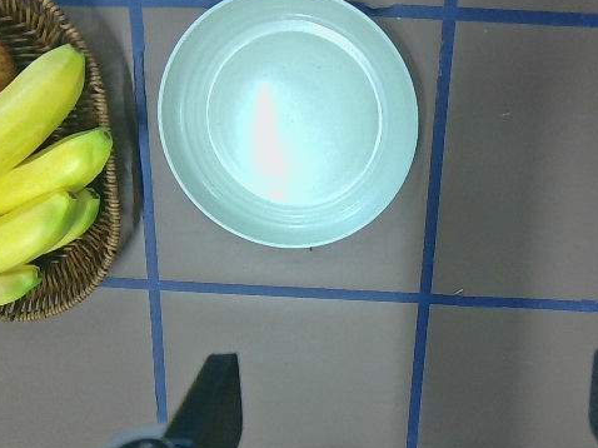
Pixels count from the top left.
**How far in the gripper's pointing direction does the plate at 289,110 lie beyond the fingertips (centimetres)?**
Approximately 31.5 cm

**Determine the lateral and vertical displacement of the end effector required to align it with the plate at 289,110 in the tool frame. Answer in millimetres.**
Left 84 mm, up 61 mm

